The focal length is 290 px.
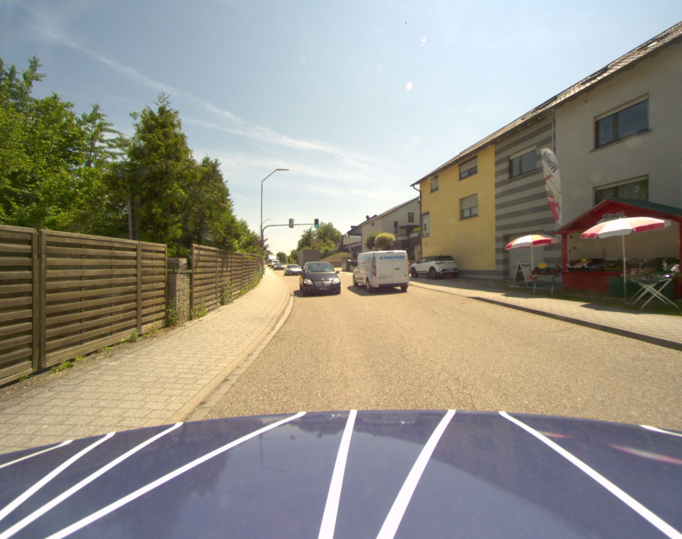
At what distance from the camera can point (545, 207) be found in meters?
13.0

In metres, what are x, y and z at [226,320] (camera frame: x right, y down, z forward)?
(-3.08, 1.38, 8.04)

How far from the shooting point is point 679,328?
5357mm

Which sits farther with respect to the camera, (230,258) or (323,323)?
(230,258)

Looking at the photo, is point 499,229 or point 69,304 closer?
point 69,304

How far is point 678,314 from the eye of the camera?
6376mm

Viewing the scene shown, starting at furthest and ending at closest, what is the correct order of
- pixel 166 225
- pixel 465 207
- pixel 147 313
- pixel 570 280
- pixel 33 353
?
1. pixel 465 207
2. pixel 570 280
3. pixel 166 225
4. pixel 147 313
5. pixel 33 353

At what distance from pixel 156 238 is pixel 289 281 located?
17.3 m

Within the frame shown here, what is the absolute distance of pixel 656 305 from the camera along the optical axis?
7279mm

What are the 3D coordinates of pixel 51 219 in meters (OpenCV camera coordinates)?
(-9.14, -1.60, 9.63)

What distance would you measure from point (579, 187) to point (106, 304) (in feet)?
51.4

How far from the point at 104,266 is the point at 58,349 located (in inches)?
54.3

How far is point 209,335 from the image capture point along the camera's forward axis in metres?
6.62

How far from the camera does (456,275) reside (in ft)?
60.3

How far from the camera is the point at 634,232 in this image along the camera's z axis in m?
6.65

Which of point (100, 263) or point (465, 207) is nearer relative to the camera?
point (100, 263)

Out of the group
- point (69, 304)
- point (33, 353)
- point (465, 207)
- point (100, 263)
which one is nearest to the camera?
point (33, 353)

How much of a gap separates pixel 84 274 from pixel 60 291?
42 centimetres

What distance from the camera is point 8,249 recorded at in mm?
3571

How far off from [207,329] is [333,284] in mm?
7090

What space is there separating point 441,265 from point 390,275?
22.7ft

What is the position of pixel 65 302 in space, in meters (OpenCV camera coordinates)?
(-3.88, 0.46, 4.30)

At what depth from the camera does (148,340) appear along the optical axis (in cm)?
601
